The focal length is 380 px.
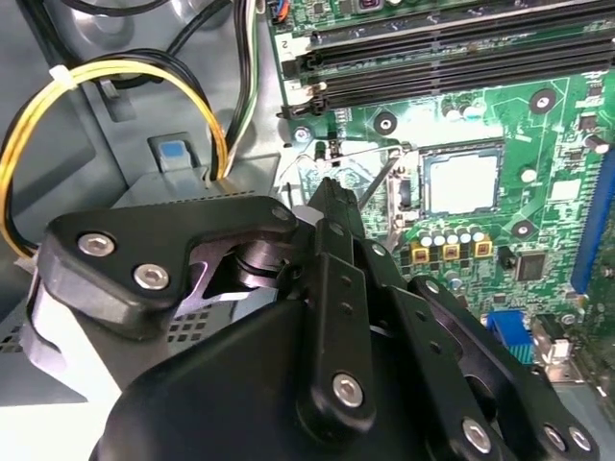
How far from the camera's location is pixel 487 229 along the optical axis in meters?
0.224

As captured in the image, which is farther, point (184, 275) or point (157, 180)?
point (157, 180)

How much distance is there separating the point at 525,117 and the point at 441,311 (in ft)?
0.426

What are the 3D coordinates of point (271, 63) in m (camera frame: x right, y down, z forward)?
(-0.017, -0.082, 0.188)

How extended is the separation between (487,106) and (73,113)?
212 mm

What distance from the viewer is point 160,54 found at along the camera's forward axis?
5.48 inches

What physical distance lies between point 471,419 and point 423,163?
0.151 meters

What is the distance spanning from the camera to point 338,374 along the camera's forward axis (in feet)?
0.216

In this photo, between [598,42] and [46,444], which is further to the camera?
[598,42]

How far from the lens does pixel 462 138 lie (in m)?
0.195

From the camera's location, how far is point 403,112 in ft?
0.624

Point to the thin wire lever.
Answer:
(380, 177)

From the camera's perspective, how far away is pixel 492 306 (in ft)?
0.846

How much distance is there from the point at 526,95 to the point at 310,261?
14.9 cm

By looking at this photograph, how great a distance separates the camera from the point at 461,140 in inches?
7.70

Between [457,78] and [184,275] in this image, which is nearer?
[184,275]

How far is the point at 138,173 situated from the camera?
0.230m

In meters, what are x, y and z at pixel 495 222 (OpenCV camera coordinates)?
(0.110, -0.004, 0.221)
